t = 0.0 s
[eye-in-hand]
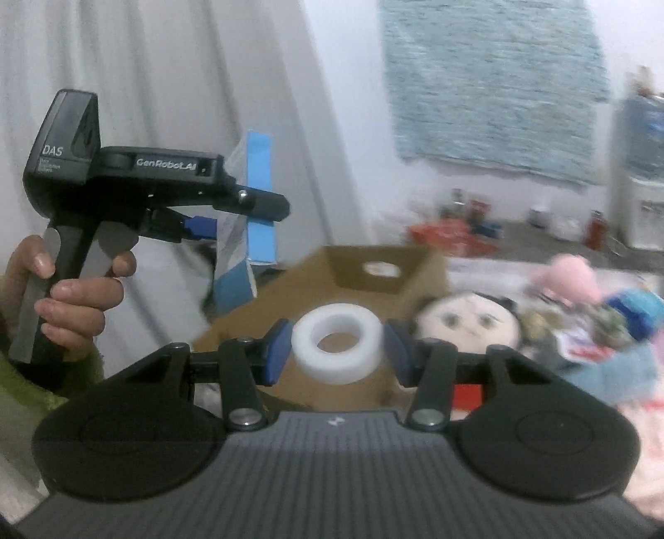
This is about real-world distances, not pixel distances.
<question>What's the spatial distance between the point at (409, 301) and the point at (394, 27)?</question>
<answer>1.79 metres</answer>
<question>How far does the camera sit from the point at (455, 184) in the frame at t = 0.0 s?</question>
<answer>1.79 metres</answer>
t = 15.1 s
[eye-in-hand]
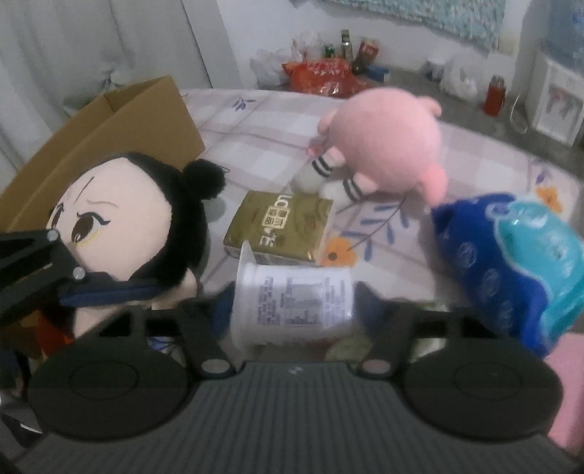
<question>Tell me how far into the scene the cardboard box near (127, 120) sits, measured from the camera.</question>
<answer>0.24 metres</answer>
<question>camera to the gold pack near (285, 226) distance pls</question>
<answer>0.20 metres</answer>
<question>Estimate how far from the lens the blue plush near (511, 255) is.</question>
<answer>0.12 metres</answer>
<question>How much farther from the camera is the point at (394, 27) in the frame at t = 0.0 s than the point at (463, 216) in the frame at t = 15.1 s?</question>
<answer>1.29 metres</answer>
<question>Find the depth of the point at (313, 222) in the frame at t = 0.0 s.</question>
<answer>1.91 metres</answer>
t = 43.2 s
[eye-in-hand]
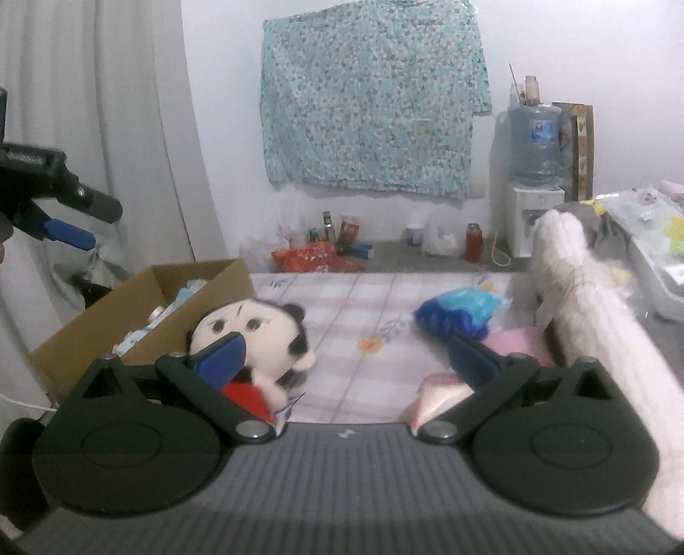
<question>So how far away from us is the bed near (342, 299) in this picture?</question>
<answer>0.59 metres</answer>
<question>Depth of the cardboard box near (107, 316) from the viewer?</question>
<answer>0.55 metres</answer>
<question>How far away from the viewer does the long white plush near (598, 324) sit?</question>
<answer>0.25 metres</answer>
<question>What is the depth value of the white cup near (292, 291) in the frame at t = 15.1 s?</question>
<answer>0.14 metres</answer>
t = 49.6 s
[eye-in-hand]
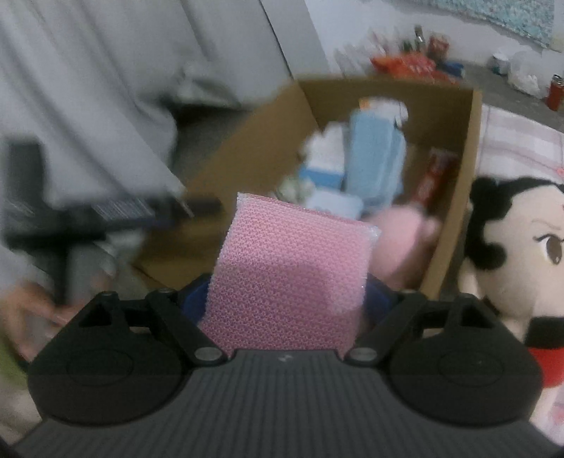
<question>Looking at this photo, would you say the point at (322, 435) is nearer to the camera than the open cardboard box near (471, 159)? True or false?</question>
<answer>true</answer>
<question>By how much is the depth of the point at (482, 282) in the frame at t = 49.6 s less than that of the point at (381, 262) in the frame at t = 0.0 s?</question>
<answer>0.46 metres</answer>
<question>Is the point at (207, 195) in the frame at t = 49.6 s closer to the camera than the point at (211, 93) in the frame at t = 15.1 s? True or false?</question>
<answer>true</answer>
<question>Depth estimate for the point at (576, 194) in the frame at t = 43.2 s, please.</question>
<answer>1.35 metres</answer>
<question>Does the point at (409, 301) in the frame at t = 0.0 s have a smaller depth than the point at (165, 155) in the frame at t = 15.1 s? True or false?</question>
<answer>false</answer>
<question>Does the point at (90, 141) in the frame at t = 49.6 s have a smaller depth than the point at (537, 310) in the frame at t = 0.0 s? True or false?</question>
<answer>false</answer>
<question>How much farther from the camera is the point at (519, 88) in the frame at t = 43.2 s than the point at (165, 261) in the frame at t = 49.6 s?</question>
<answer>0.99 metres</answer>
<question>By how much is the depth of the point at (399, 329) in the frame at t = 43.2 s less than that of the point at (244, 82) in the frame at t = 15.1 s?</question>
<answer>0.85 metres</answer>
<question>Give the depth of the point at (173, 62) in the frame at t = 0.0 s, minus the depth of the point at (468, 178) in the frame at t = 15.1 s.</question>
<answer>1.01 metres</answer>
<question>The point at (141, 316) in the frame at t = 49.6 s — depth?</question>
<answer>0.08 metres</answer>
